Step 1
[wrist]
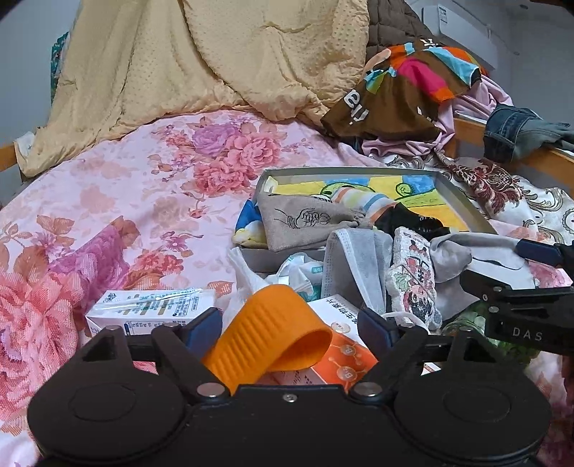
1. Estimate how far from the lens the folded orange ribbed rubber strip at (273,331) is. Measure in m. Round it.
approx. 0.12m
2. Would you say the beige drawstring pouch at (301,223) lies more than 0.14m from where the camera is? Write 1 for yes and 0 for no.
1
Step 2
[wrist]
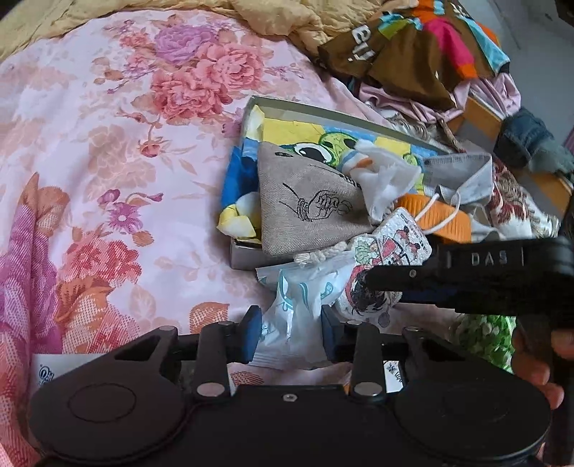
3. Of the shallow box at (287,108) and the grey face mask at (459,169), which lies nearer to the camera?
the grey face mask
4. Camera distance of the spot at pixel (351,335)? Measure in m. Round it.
approx. 0.10m
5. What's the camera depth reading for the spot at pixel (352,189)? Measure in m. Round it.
approx. 0.20m
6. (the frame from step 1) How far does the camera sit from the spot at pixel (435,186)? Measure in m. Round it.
approx. 0.47m
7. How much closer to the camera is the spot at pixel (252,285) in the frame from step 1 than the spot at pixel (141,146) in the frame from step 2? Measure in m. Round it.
0.07m
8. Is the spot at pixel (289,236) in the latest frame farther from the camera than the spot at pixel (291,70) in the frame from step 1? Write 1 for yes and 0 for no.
0
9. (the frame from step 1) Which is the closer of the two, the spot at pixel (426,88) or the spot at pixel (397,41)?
the spot at pixel (426,88)
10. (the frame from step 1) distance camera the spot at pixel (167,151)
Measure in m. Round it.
approx. 0.56m
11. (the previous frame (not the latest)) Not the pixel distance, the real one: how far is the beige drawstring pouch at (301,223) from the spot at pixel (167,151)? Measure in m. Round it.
approx. 0.45m
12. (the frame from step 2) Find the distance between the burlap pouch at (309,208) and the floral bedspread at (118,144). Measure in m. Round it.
approx. 0.21m
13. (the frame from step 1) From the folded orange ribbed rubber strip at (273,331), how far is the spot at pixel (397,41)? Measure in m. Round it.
approx. 0.96m
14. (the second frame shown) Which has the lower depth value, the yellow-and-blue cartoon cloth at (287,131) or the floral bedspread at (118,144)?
the floral bedspread
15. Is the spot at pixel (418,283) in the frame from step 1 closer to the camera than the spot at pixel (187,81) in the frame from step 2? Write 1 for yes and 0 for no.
1
